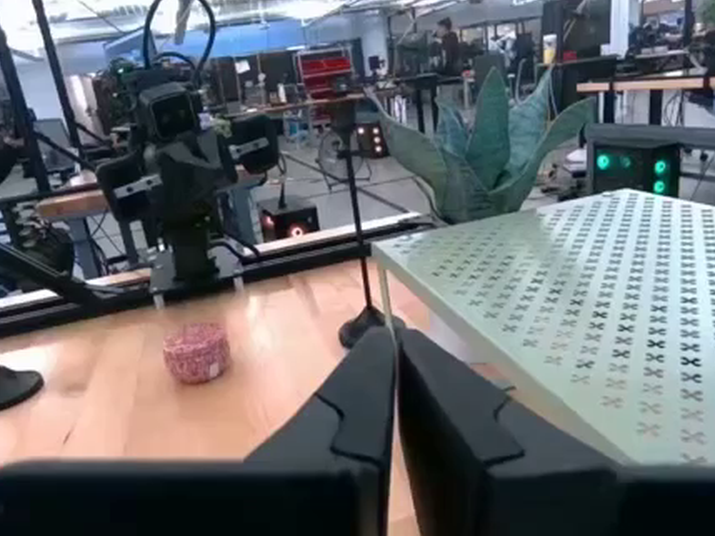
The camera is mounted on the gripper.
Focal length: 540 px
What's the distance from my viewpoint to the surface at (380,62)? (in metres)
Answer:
4.850 metres
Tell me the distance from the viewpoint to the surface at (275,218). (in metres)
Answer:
2.759 metres
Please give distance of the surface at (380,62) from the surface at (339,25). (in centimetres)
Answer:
48.6 centimetres
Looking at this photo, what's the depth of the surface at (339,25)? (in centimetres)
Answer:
476.7 centimetres
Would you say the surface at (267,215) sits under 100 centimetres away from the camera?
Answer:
No
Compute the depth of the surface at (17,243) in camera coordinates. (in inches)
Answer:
72.4 inches
